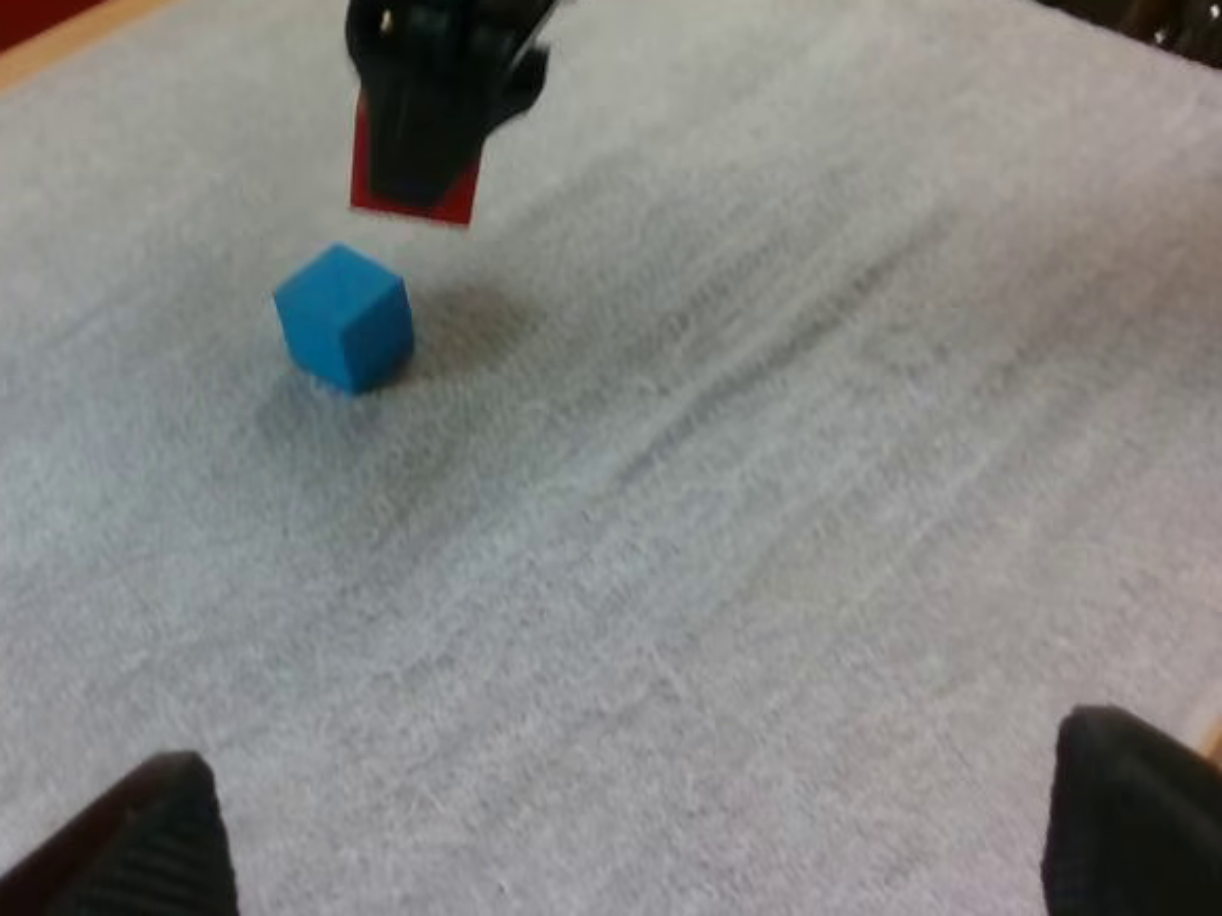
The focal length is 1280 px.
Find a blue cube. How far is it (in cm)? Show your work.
Position in the image: (347, 323)
Edge pixels: (307, 266), (391, 377)
Span in pixels = √((391 − 307)² + (377 − 266)²) = 139 px
Physical span ≈ 5.9 cm
Depth = focal length × physical span / span in pixels = 1280 × 5.9 / 139 = 54.3 cm
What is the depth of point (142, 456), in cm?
53.4
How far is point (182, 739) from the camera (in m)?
0.446
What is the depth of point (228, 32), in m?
0.749
